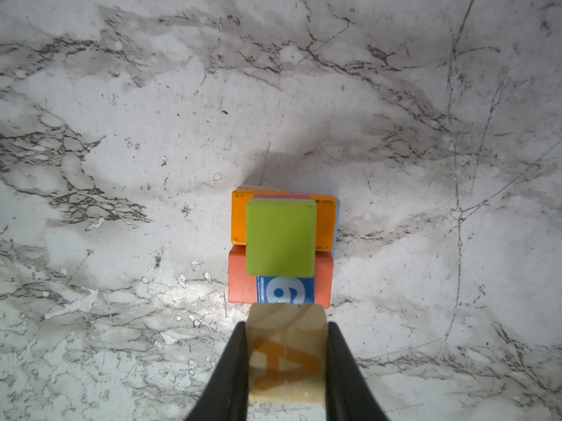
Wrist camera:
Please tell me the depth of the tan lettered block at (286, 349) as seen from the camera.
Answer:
The distance between the lens and the tan lettered block at (286, 349) is 85 mm.
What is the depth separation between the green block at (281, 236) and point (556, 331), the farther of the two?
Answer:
The depth gap between the green block at (281, 236) and the farther point (556, 331) is 65 mm.
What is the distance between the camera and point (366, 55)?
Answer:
Point (366, 55) has a depth from the camera of 137 mm.
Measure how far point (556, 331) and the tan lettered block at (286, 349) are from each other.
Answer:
Measured in 3D, the distance from point (556, 331) to the tan lettered block at (286, 349) is 215 mm.
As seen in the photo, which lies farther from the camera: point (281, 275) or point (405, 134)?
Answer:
Comparing point (281, 275) with point (405, 134), the object at greater depth is point (405, 134).
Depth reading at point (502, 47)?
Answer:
The z-distance from the camera to point (502, 47) is 132 mm.
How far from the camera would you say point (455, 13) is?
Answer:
In camera coordinates, point (455, 13) has a depth of 130 mm.
